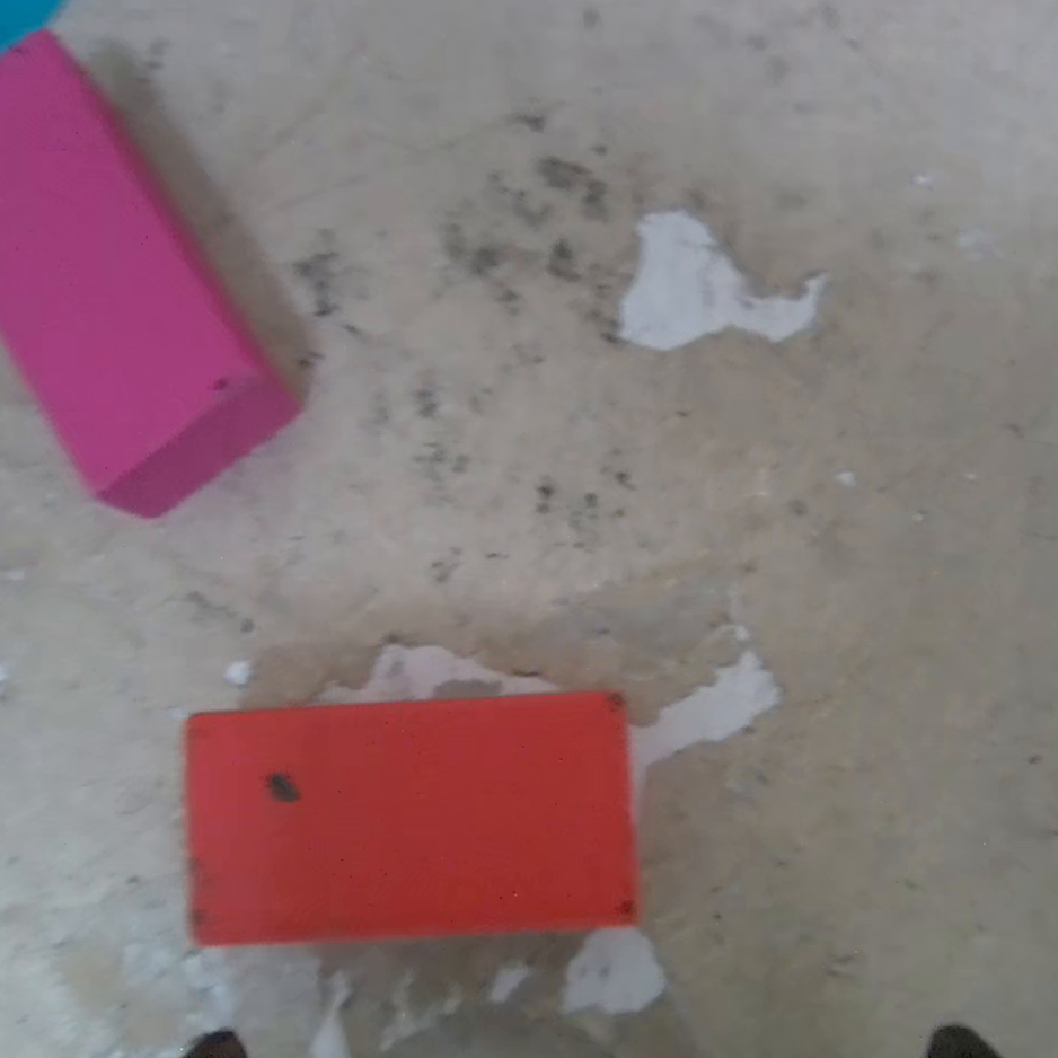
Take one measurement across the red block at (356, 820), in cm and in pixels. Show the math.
True size ≈ 5.9 cm
Edge pixels: (186, 828), (632, 809)
Apparent size = √((632 − 186)² + (828 − 809)²) = 446 px
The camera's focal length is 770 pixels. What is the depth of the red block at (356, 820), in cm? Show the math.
Depth = focal length × true size ÷ apparent size = 770 × 5.9 ÷ 446 = 10.2 cm
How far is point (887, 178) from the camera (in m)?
0.119
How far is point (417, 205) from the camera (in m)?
0.121
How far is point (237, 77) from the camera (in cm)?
12.4
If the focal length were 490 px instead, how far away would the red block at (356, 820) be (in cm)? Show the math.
Depth = focal length × true size ÷ apparent size = 490 × 5.9 ÷ 446 = 6.5 cm
